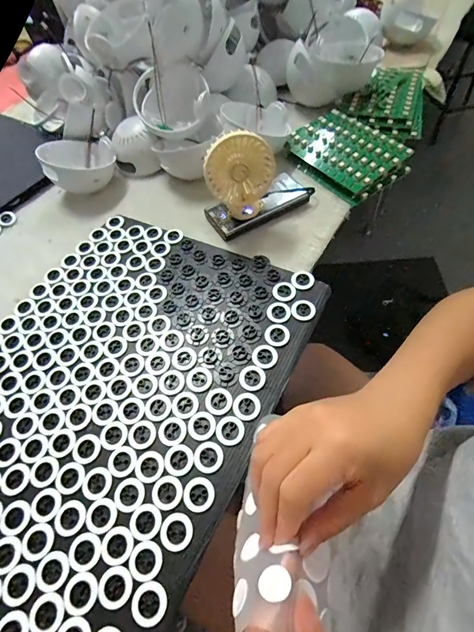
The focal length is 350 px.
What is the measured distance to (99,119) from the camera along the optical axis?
606 mm

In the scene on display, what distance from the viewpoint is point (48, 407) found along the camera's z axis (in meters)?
0.386

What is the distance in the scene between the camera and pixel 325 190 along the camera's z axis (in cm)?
54.4

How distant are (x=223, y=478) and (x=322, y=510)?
5.62 inches

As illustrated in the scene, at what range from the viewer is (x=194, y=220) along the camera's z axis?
0.541 m

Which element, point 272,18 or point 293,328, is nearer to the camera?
point 293,328

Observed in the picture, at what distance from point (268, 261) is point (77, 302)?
0.851ft

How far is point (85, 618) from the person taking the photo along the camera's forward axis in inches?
11.18

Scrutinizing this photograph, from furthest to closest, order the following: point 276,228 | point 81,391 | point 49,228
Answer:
point 49,228, point 276,228, point 81,391

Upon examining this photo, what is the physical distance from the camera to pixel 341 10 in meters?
0.723

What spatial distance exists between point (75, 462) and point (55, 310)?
0.666ft

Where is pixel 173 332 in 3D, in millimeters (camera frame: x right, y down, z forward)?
(-76, 19, 425)

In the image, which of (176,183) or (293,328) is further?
(176,183)

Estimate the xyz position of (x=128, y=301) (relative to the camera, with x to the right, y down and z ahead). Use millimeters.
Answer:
(-140, -19, 456)

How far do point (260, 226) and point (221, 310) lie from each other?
15.8cm

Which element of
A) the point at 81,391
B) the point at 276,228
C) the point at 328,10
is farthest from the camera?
the point at 328,10

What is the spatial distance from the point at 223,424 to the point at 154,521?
0.340 feet

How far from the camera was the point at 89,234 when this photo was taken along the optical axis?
0.532 m

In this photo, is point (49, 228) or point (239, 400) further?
point (49, 228)

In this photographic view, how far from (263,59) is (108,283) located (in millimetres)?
587

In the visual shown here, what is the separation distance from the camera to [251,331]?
0.413 metres

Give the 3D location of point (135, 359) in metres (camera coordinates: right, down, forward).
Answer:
(-0.118, 0.050, 0.408)

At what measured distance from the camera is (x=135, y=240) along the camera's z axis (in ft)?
1.698
